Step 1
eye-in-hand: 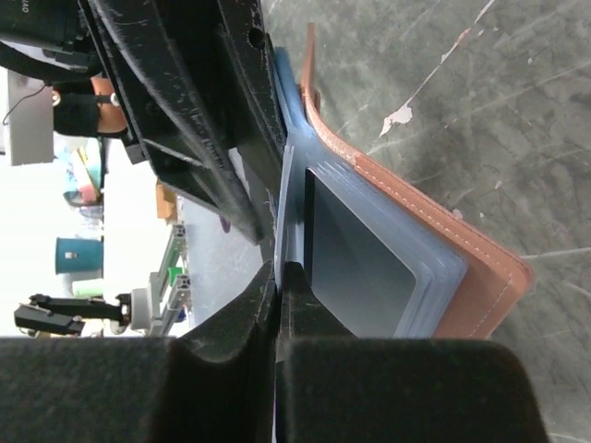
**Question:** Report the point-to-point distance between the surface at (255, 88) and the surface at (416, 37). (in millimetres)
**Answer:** 140 mm

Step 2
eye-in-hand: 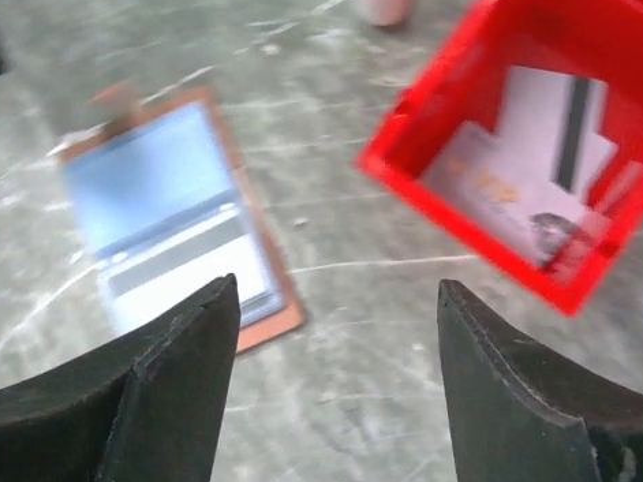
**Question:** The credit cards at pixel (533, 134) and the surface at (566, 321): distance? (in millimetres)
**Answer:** 108 mm

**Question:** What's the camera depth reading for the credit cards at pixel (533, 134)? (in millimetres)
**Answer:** 332 mm

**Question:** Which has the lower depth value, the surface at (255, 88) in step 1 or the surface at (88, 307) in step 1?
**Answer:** The surface at (255, 88) in step 1

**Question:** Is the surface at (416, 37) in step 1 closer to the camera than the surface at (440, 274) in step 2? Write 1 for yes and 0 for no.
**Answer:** 1

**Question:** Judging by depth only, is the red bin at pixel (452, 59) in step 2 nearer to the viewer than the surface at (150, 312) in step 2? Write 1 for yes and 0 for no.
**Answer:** 1

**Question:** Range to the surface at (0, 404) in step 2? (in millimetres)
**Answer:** 76 mm

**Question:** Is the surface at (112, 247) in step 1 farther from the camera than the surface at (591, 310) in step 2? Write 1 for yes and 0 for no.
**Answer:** 1

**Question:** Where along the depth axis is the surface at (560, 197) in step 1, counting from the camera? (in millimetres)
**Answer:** 170 mm

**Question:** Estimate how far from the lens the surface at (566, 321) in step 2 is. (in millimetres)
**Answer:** 324 mm

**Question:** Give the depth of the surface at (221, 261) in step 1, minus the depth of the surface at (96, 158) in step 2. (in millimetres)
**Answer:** 248 mm

